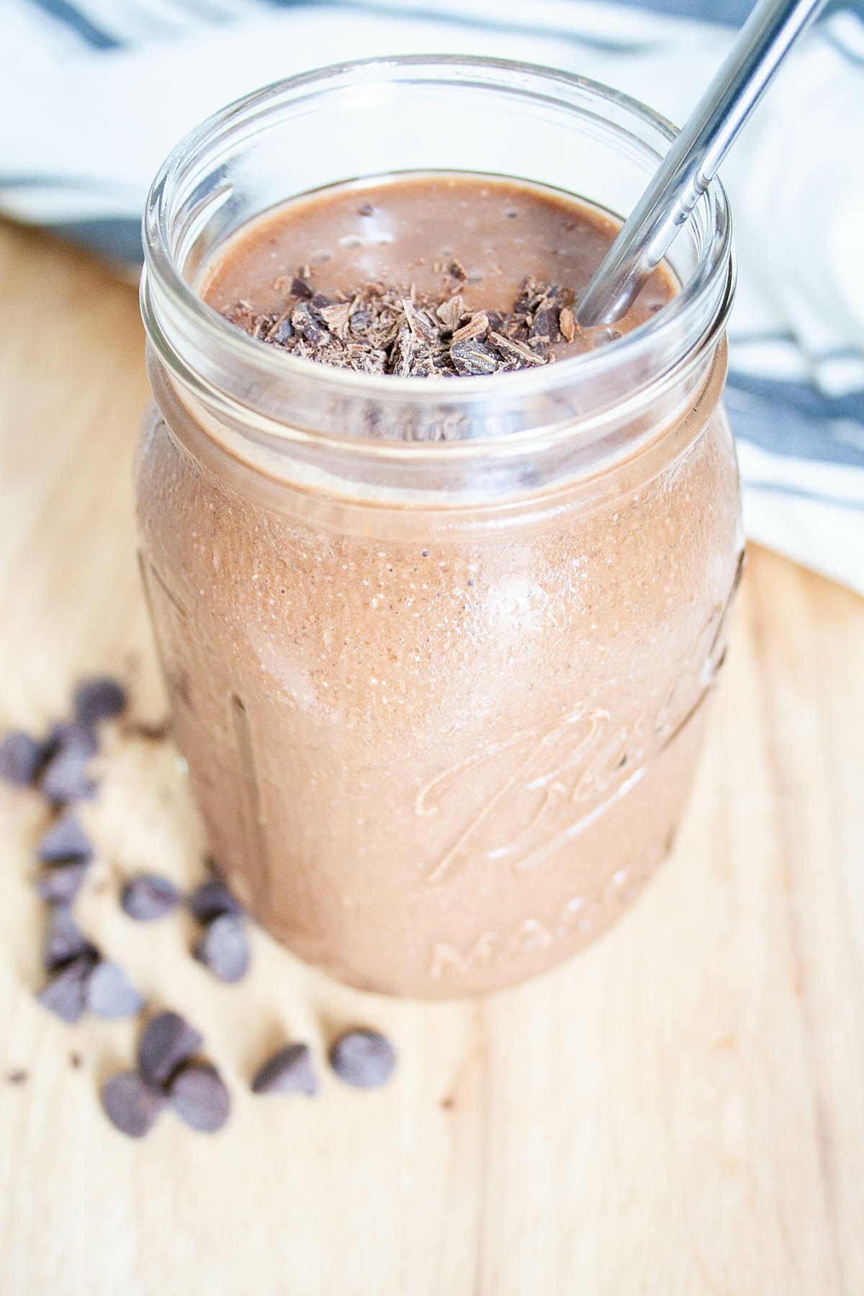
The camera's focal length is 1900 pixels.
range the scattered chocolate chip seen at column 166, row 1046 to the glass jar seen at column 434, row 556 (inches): 4.2
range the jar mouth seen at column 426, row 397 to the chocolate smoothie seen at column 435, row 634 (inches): 1.4
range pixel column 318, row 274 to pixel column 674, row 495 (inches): 2.4
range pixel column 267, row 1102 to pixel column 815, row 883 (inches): 4.1
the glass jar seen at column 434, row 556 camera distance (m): 0.249
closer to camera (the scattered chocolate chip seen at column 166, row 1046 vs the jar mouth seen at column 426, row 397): jar mouth
